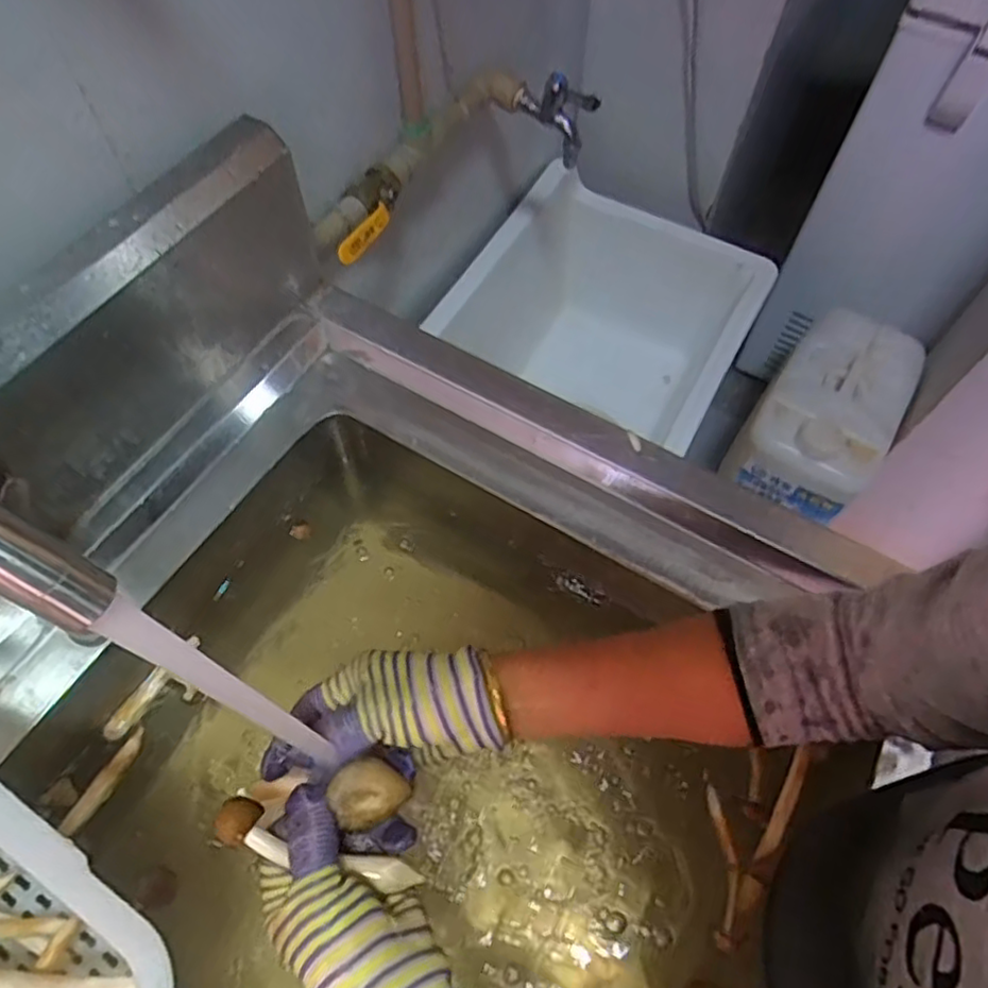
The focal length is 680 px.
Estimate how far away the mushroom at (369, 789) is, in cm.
37.6
